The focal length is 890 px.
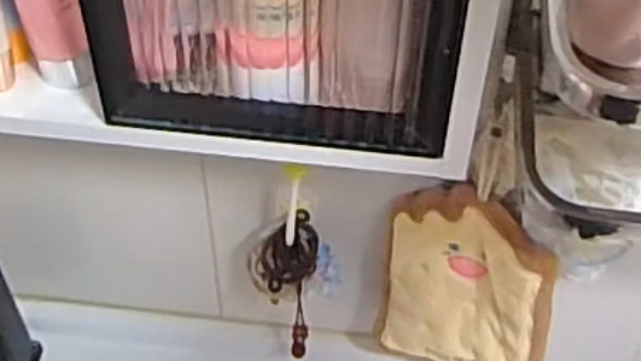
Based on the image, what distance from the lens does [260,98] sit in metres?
0.510

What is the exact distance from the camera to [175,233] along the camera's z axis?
108.3 centimetres

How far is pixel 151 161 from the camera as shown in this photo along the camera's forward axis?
1.051 meters

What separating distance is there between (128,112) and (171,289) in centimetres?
58.9

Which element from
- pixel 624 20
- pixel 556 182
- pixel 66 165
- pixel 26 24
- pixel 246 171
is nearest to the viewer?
pixel 624 20

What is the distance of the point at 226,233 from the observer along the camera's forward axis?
77.3 cm

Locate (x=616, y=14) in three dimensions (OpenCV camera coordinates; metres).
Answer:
(0.155, -0.087, 0.469)

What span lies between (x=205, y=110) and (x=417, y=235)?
0.245 metres

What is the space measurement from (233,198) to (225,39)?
273 mm

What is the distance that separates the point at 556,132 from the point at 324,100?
0.565 ft

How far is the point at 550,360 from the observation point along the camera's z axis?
97.9 cm

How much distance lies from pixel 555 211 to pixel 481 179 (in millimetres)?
131

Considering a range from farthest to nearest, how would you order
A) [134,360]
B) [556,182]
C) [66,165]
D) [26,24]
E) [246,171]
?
[66,165], [134,360], [246,171], [556,182], [26,24]

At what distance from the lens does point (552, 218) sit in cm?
52.7

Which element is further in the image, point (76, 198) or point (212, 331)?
point (76, 198)

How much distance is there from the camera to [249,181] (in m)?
0.730

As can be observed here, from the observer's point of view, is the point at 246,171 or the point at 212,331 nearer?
the point at 246,171

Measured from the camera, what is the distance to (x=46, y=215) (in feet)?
3.243

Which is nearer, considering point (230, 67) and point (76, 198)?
point (230, 67)

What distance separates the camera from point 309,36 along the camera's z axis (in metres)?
0.481

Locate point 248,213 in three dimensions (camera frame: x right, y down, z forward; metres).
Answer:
(-0.061, 0.028, 0.754)

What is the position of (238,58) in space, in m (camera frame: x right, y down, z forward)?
(-0.046, -0.067, 0.496)

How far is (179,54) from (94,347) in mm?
440
